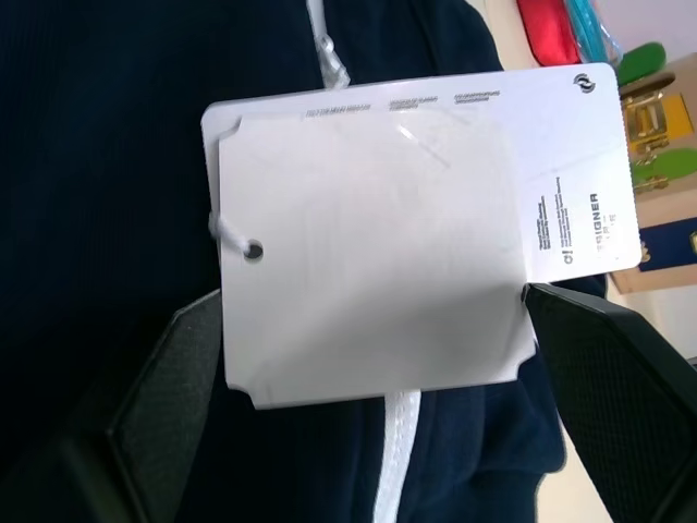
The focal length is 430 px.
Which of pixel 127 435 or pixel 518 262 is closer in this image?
pixel 127 435

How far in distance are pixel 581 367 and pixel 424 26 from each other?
250mm

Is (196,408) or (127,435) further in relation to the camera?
(196,408)

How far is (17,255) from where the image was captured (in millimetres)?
84

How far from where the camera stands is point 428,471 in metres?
0.131

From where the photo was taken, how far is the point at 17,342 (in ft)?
0.268

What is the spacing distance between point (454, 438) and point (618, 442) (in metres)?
0.075

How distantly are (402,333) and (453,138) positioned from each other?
1.98 inches

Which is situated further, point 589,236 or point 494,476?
point 494,476

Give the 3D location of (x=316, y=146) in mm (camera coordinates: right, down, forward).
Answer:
(-7, -28, 104)

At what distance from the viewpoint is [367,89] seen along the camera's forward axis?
10.8 cm

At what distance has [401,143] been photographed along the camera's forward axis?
106mm

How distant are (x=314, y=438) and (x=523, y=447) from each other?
3.90 inches

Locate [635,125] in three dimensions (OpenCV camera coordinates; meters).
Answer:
(0.351, -0.167, 0.515)

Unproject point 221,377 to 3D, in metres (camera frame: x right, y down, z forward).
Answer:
(-0.027, 0.025, 0.094)

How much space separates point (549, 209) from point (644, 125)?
524mm

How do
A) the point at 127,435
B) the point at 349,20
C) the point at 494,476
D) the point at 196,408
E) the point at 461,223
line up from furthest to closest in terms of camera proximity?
1. the point at 349,20
2. the point at 494,476
3. the point at 461,223
4. the point at 196,408
5. the point at 127,435

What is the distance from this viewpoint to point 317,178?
0.103 meters

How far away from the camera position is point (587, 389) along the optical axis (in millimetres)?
77

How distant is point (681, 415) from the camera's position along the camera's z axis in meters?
0.057

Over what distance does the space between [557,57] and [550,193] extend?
474 millimetres

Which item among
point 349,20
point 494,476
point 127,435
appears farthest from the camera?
point 349,20

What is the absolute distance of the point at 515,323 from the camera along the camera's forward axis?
10.2cm
